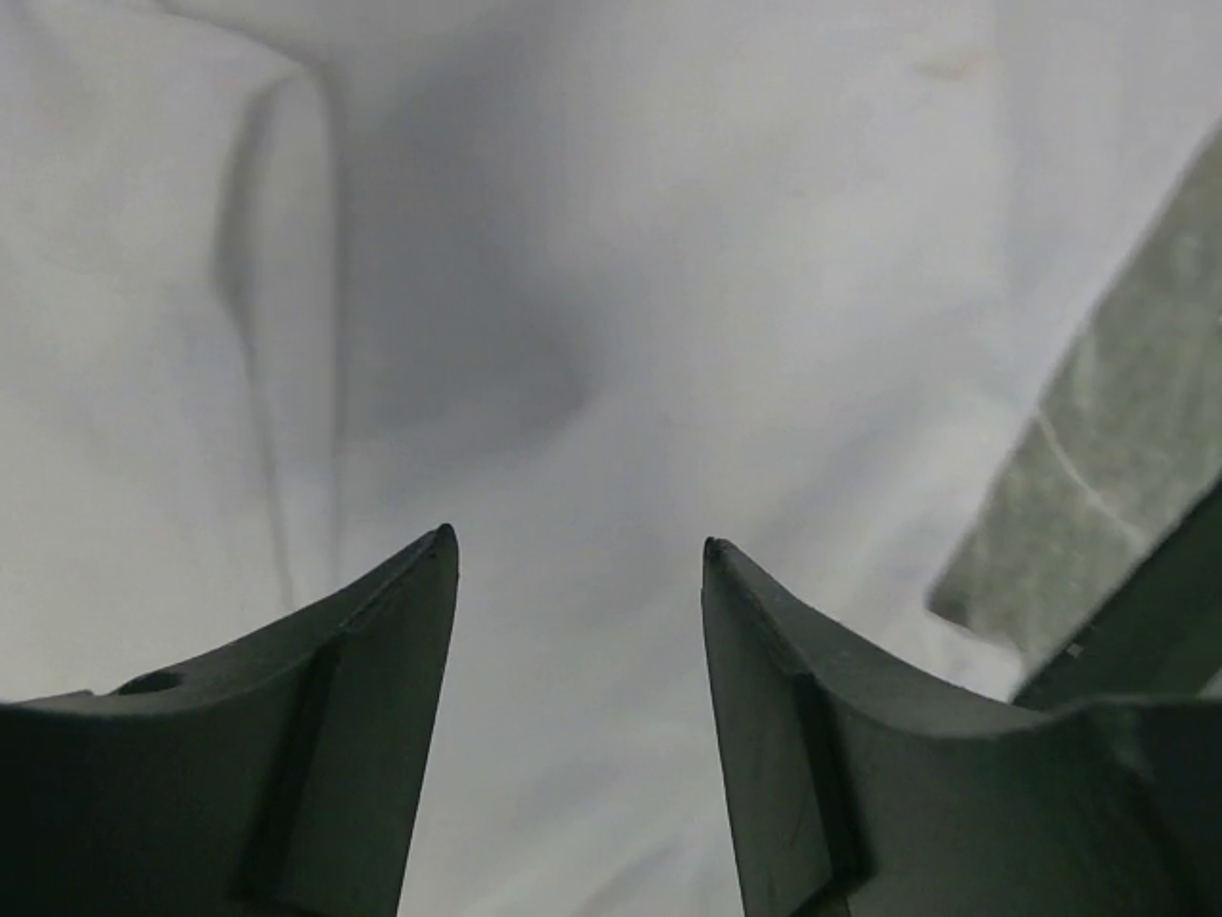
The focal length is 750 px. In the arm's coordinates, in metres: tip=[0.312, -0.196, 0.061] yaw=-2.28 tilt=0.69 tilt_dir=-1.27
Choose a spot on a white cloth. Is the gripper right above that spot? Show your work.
White cloth: pixel (600, 285)
Spot straight below the gripper: (511, 477)
Error right in the image ≈ 0.024 m
Error up in the image ≈ 0.048 m
Image right, in the arm's axes = (cos(yaw), sin(yaw)) = (cos(-2.28), sin(-2.28)) = (-0.651, -0.759)
Image up, in the arm's axes = (-sin(yaw), cos(yaw)) = (0.759, -0.651)
Move = error right × image right + error up × image up = 0.024 × (-0.651, -0.759) + 0.048 × (0.759, -0.651) = (0.021, -0.049) m
Goal = tip + move = (0.312, -0.196) + (0.021, -0.049) = (0.333, -0.245) m
Distance to move = √(0.021² + (-0.049)²) = 0.053 m
Lined up (within 0.02 m)? 0.053 ≥ 0.02, so no
